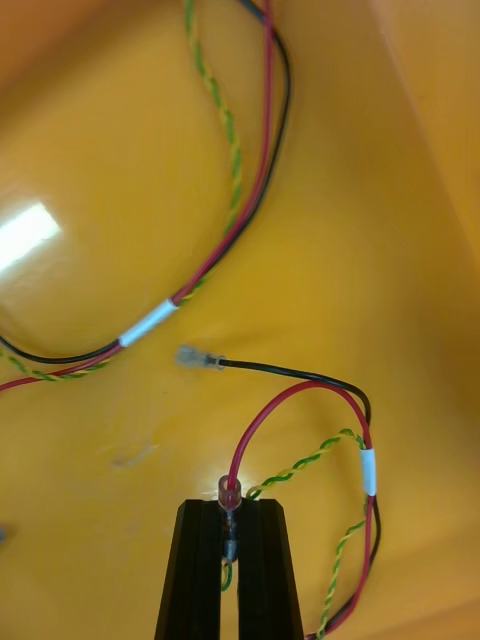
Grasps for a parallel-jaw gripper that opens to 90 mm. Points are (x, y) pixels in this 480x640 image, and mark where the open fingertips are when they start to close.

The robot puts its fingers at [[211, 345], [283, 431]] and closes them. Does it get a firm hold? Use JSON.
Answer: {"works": false, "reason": "slips"}

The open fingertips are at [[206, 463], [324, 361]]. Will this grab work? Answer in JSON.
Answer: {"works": true}

